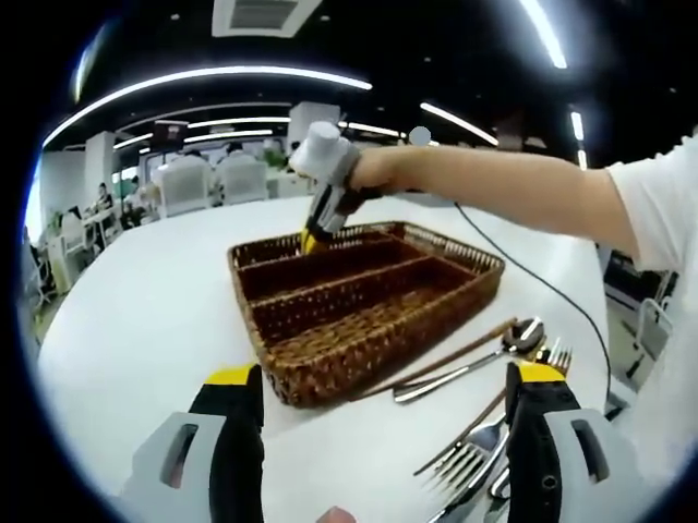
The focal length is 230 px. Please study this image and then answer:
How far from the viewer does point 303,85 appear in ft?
9.640

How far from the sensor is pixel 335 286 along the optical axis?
0.758 ft

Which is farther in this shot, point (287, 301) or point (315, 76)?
point (315, 76)

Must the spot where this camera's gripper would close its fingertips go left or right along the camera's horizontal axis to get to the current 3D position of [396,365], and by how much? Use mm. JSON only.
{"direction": "right", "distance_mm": 23}

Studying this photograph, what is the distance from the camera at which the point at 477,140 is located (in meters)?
3.746

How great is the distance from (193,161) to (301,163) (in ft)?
6.754

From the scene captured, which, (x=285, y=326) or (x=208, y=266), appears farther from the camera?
(x=208, y=266)

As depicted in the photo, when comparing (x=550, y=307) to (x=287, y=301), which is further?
(x=550, y=307)

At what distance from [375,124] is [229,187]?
301.8 centimetres

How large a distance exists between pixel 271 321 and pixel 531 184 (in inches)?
11.99

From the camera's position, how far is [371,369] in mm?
176

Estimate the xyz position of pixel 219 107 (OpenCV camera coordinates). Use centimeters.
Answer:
(-287.8, -300.6, 277.2)

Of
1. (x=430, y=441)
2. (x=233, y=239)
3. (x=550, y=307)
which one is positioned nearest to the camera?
(x=430, y=441)

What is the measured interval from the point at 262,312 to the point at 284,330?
3.3 cm

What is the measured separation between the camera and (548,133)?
2.760 metres

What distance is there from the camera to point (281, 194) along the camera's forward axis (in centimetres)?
233.9

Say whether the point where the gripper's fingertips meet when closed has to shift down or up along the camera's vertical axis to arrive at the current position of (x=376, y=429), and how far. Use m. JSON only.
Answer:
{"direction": "down", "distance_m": 0.065}

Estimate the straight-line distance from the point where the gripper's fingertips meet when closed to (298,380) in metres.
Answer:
0.053

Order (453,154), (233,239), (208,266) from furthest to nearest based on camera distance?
(233,239)
(208,266)
(453,154)

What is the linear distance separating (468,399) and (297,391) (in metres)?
0.137

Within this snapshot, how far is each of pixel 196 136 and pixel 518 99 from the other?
19.043 ft

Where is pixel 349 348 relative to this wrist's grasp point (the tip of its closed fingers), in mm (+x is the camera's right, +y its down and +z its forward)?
(-14, 3, 24)

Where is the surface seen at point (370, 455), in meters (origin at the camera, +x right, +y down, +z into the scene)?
(-0.003, 0.124, 0.116)

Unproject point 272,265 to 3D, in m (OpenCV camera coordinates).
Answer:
(-0.123, -0.004, 0.259)

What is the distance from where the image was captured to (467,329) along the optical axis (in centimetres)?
24.7

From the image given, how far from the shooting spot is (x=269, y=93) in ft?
9.642

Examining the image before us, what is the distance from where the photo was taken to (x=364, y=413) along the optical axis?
0.148m
